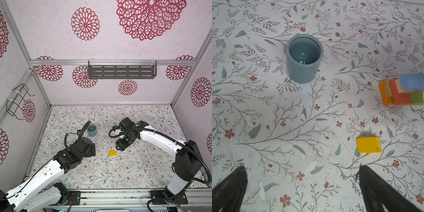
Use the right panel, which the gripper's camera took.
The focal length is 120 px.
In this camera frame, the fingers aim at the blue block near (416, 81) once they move up.
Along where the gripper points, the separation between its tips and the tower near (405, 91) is 18.6 cm.
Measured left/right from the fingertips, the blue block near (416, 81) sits 23.7 cm to the right.
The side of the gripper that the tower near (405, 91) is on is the right.
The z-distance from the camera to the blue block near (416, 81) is 24.8 cm.
